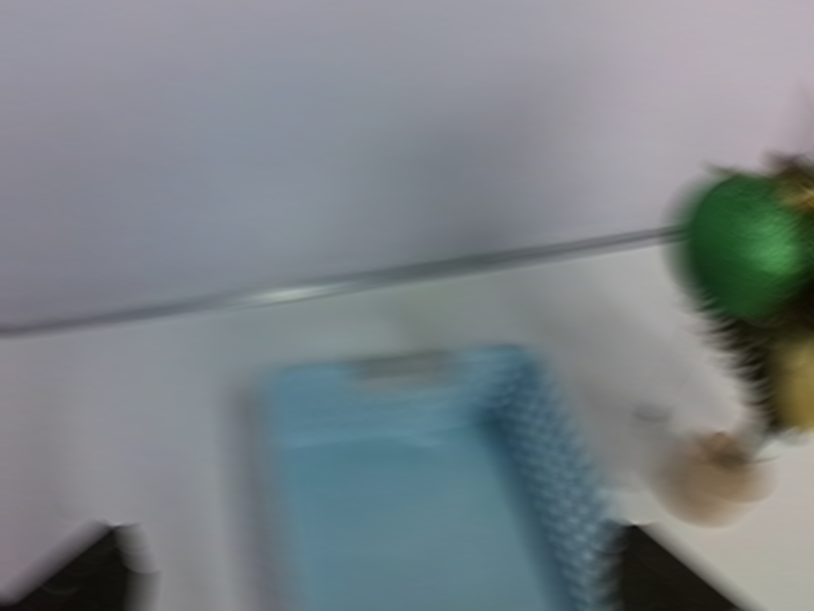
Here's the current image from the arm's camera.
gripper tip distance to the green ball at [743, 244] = 24.8 cm
